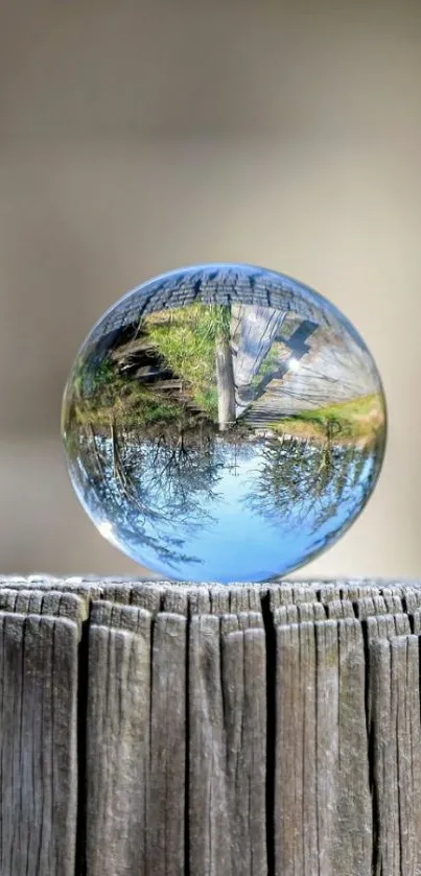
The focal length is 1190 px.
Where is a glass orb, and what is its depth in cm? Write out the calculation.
Location: (225, 424)
Opposite edges: (65, 433), (384, 411)
Span in pixels = sqrt((384 - 65)**2 + (433 - 411)**2) = 320 px
Real span ~ 8.0 cm
Distance = focal length * real span / span in pixels = 1190 * 8.0 / 320 = 29.8 cm
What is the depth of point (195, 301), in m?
0.298
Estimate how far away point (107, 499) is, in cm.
30.3
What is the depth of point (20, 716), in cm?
27.4
